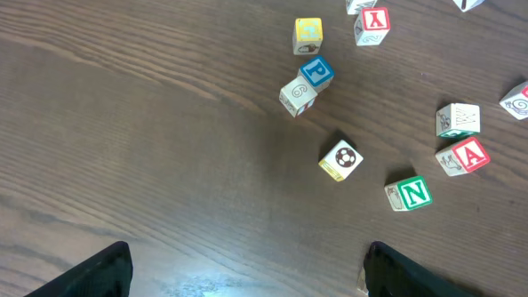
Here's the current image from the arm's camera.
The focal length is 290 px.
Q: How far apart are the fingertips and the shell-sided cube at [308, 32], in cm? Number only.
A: 30.5
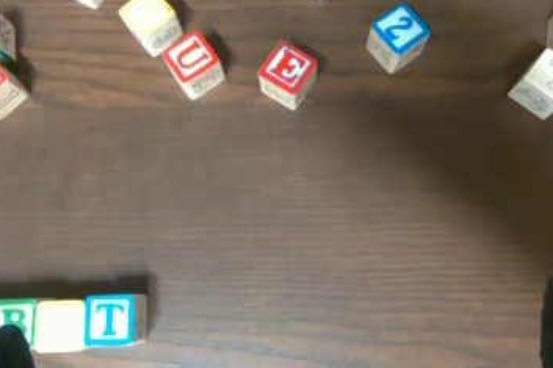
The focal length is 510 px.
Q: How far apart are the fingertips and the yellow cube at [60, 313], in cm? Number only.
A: 25.6
